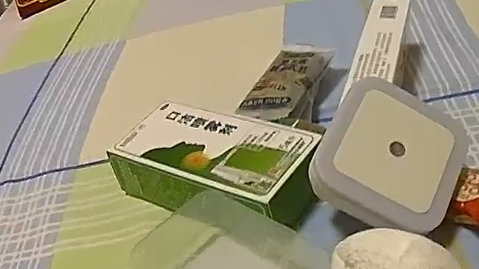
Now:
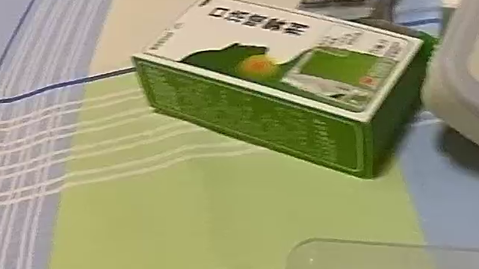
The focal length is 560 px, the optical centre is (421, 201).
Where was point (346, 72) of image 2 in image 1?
[259, 164]
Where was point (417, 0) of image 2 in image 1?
[335, 99]
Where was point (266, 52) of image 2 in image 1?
[203, 149]
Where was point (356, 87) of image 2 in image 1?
[264, 176]
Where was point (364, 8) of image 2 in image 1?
[284, 110]
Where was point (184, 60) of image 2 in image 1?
[143, 155]
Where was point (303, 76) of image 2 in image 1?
[227, 168]
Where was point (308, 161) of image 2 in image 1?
[233, 233]
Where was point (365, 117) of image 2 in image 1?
[267, 199]
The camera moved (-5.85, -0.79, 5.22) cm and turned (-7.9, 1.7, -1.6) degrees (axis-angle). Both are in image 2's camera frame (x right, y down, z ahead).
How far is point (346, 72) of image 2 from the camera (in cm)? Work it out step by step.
In image 1: (259, 164)
Lens distortion: too large to triangulate
Depth by eye: about 21.0 cm
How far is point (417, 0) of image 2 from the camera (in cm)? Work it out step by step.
In image 1: (335, 99)
Lens distortion: too large to triangulate
Depth by eye: about 29.2 cm
